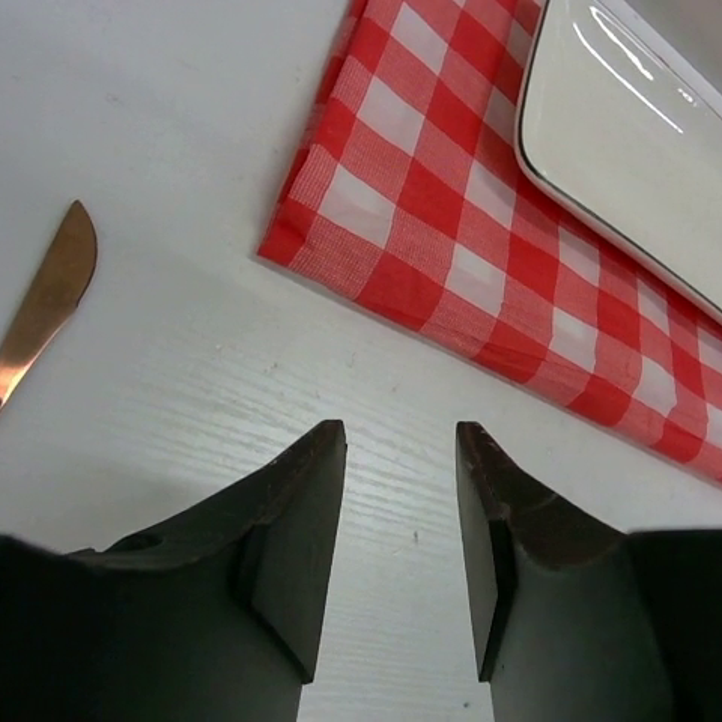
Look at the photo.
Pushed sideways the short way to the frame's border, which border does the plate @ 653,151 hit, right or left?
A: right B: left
A
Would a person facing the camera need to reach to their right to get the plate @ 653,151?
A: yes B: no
B
